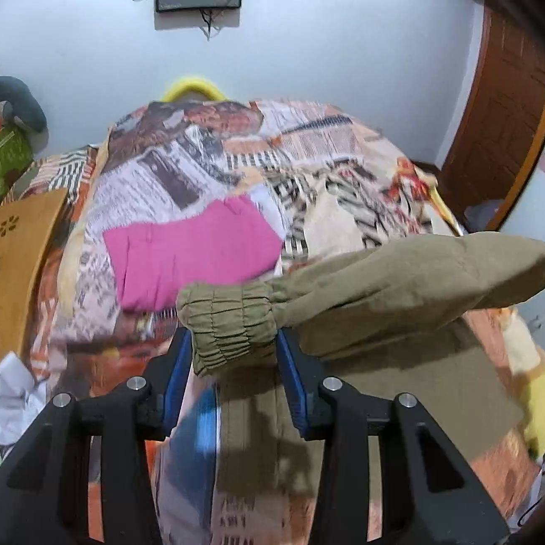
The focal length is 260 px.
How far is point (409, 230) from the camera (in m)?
0.380
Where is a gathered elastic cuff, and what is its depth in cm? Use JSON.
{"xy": [229, 323], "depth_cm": 13.8}
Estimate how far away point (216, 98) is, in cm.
116.5
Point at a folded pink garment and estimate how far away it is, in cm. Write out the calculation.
Pixel: (191, 251)
Endpoints: (115, 275), (275, 231)
Size in pixels = sqrt((275 - 115)^2 + (275 - 231)^2) = 166 px
Physical size ≈ 24.4 cm
Depth = focal length * physical size / size in pixels = 260 * 24.4 / 166 = 38.2 cm
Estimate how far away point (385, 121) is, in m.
1.404
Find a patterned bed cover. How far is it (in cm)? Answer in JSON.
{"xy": [191, 159], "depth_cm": 53.4}
